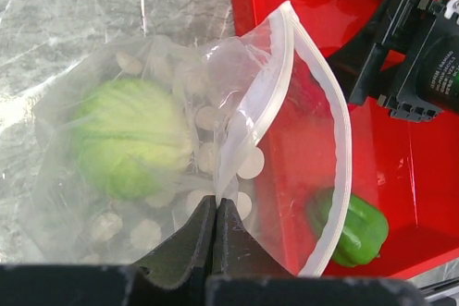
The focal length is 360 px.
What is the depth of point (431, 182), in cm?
49.4
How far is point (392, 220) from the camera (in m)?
0.502
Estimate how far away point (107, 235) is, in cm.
34.3
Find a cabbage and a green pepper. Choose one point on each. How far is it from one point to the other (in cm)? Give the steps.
Cabbage: pixel (130, 132), depth ≈ 28.7 cm
Green pepper: pixel (364, 235), depth ≈ 38.7 cm
Gap in the image plane ≈ 24.4 cm
Depth gap = 38.7 - 28.7 = 10.0 cm
Total distance = √(gap in the image plane² + depth gap²) = √(24.4² + 10.0²) = 26.4 cm
